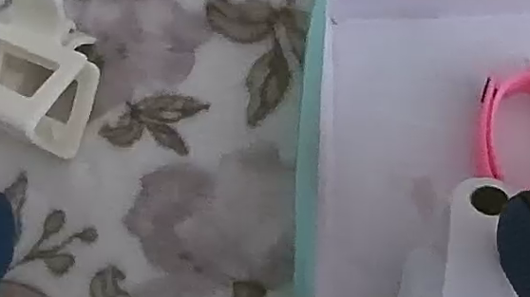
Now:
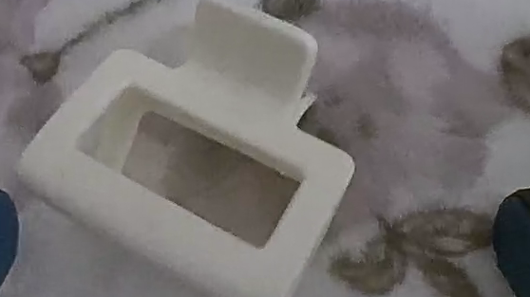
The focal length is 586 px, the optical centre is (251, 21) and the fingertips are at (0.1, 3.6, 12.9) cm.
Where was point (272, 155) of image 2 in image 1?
[48, 60]
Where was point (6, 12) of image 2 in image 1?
out of view
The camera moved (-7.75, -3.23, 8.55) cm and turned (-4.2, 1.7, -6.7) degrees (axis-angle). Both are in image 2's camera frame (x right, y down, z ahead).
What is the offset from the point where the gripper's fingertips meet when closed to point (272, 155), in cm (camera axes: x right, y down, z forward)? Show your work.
In image 1: (48, 60)
Lens distortion: small
Corrected for the turn = (48, 60) rotated by (4.2, -1.7, 6.7) degrees = (28, -8)
Shift in x = 28 − 272 = -244 px
Pixels from centre = 28 − 251 = -223 px
Depth = (focal length × move right − pixels from centre × move ahead) / shift = (586 × (-7.75) − (-223) × 8.55) / (-244) = (-4541.5 − (-1906.65)) / (-244) = -2634.85 / (-244) = 10.8 cm
Right of the camera = (x − centre x) × depth / focal length = (272 − 251) × 10.8 / 586 = 0.4 cm
Down from the camera = (y − centre y) × depth / focal length = (155 − 21) × 10.8 / 586 = 2.5 cm
Offset = (right, down, depth) − fingertips = (0.4, 2.5, 10.8) − (0.1, 3.6, 12.9) = (0.3, -1.1, -2.1) cm
Between the fingers? maybe
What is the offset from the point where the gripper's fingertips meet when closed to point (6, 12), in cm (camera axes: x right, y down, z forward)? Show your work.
In image 1: out of view, so can't triangulate
Depth by eye ≈ 14.0 cm
Right of the camera ≈ -6.2 cm
Down from the camera ≈ -0.2 cm
Offset = (right, down, depth) − fingertips = (-6.2, -0.2, 14.0) − (0.1, 3.6, 12.9) = (-6.3, -3.8, 1.1) cm
Between the fingers? no
